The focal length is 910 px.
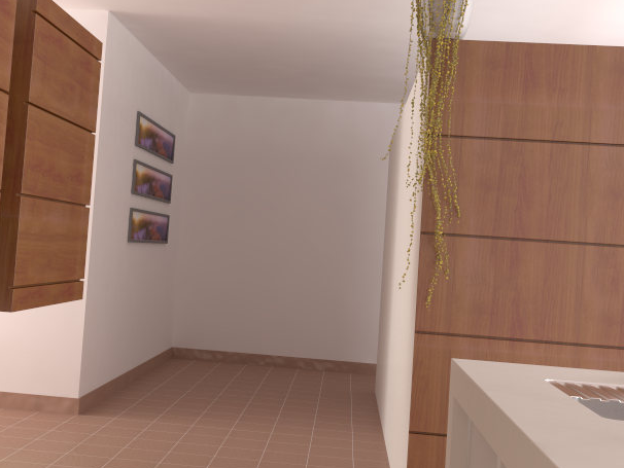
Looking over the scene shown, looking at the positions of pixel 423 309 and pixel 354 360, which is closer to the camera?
pixel 423 309

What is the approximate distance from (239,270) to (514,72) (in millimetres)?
5087

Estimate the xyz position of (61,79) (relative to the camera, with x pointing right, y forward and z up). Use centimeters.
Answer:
(-102, 362, 63)

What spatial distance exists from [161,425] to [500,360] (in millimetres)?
2440

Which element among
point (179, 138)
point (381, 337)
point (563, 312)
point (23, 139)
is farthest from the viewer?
point (179, 138)

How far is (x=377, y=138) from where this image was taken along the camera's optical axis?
8.48 m

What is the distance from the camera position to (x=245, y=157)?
8517 mm

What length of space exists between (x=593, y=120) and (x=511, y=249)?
61 cm

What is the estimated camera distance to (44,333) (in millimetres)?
5535

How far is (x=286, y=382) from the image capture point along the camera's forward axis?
7.55 metres

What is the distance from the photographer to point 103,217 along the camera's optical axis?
579cm

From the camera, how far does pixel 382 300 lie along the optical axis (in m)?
7.02

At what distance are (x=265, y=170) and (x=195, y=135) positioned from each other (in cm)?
75

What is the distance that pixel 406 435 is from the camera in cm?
388

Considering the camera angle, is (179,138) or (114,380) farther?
(179,138)

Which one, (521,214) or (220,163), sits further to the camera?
(220,163)

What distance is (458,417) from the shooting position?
9.07 ft

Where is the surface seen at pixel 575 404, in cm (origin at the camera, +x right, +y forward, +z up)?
(59, 211, -38)

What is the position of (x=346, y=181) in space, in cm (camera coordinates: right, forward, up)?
(32, 848, 49)

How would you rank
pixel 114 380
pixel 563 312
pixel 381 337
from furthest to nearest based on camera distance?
pixel 381 337 → pixel 114 380 → pixel 563 312

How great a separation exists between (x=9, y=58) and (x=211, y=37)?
3.20 meters

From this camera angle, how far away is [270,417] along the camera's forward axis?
596cm

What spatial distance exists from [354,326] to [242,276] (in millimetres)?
1131
